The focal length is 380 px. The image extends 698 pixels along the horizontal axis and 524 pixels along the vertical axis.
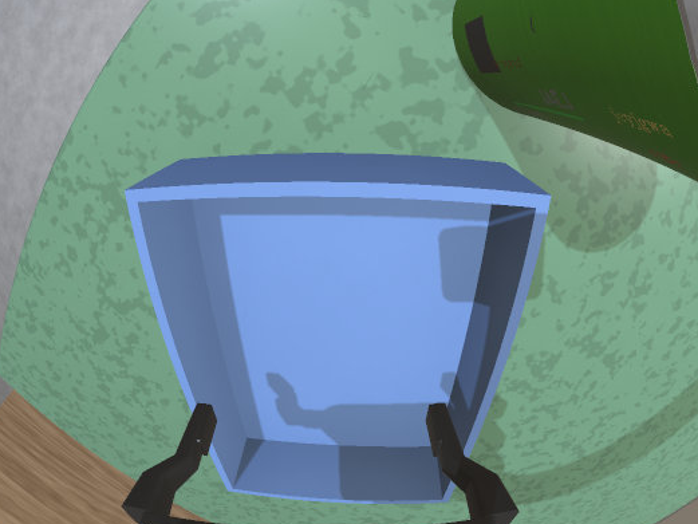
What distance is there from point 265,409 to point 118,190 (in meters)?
0.153

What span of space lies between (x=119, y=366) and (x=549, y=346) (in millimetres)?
272

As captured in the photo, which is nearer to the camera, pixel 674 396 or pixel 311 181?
pixel 311 181

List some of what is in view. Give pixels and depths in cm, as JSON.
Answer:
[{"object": "can", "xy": [646, 62], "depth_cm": 3.3}, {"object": "tray", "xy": [338, 310], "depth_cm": 18.0}]

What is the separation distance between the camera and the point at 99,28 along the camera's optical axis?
2.334 feet

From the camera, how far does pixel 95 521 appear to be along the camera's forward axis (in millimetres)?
356

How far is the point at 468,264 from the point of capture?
165 millimetres

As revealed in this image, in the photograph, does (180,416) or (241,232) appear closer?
(241,232)

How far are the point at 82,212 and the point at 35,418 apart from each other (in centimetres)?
46.7

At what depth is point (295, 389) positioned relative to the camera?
207 mm

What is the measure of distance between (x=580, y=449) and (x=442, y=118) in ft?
0.914

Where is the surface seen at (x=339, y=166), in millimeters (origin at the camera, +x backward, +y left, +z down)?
(-126, 3, -33)

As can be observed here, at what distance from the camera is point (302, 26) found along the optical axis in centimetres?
12.4

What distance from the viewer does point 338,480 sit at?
207mm

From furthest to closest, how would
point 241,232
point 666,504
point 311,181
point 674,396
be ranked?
point 666,504 → point 674,396 → point 241,232 → point 311,181

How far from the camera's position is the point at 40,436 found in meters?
0.374

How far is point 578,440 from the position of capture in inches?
9.20

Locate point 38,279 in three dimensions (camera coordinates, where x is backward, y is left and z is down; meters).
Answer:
(-0.185, 0.201, 0.008)
